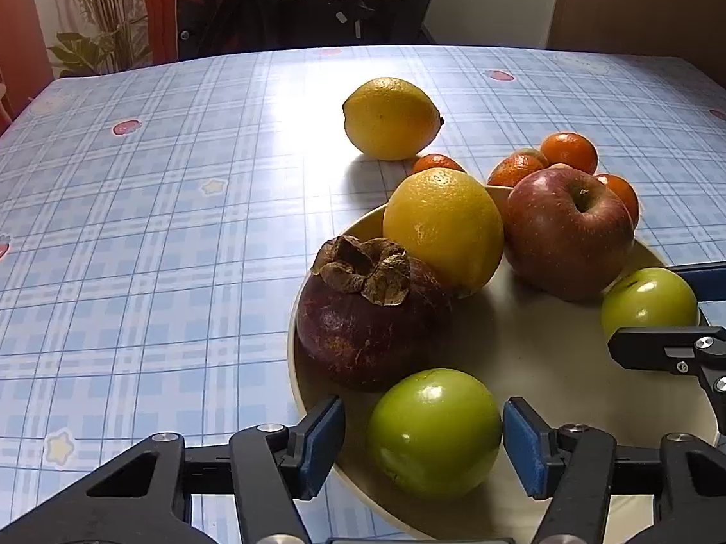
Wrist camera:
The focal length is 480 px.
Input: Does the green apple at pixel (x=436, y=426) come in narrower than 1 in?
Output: No
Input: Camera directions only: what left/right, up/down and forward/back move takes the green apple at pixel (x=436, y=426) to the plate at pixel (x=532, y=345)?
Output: 1.9 in to the right, 0.5 in up, 3.3 in forward
